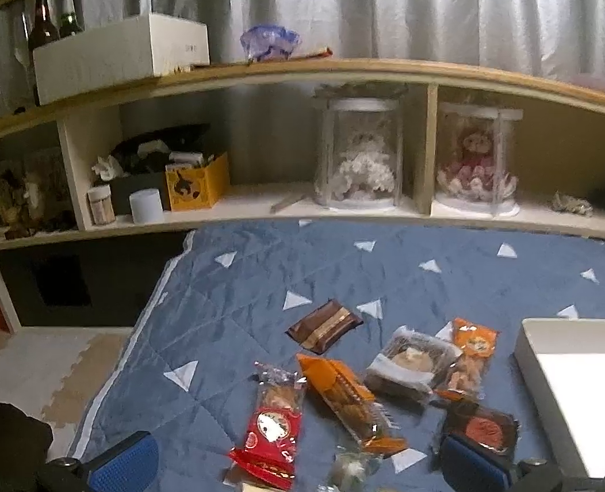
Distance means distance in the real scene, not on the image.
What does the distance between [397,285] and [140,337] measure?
0.351 metres

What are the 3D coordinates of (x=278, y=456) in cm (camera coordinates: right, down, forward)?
(-2.1, 17.3, 32.5)

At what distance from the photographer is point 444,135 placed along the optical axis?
82.8 centimetres

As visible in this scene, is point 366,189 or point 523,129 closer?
point 366,189

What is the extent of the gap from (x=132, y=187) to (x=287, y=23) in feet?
1.709

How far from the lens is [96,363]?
0.832m

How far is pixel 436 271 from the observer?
62.5 centimetres

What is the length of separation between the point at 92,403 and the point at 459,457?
417mm

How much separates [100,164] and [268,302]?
536mm

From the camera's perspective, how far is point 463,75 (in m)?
0.666

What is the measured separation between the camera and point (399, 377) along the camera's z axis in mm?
405

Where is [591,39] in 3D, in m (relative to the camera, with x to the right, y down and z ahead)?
(0.749, -0.602, 0.860)

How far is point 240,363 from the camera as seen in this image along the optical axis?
45.0cm

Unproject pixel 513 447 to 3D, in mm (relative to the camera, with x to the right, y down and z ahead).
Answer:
(194, 172, 322)

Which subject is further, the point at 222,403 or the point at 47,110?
the point at 47,110

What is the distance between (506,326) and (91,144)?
86.3 centimetres

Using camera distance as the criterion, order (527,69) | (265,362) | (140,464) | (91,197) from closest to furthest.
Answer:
(140,464) < (265,362) < (91,197) < (527,69)

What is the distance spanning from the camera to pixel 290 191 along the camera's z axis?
94.5 centimetres

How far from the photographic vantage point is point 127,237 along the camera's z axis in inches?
33.94

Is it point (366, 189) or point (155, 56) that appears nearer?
point (155, 56)

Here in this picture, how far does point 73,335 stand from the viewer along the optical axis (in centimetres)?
93.4

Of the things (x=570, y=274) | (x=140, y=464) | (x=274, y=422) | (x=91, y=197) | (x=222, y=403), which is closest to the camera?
(x=140, y=464)
